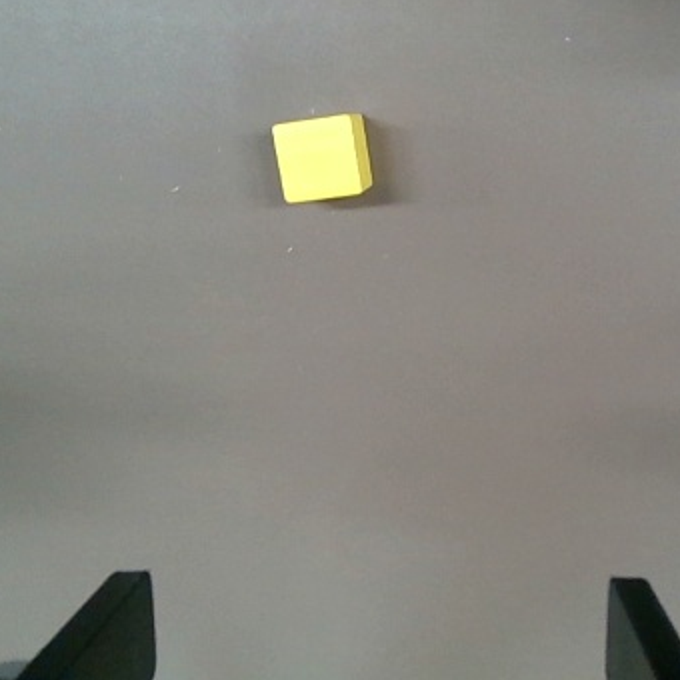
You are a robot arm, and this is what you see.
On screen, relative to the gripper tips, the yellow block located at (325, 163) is higher.
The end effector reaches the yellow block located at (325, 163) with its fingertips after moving 2.2 in to the left, 4.6 in up and 12.9 in forward.
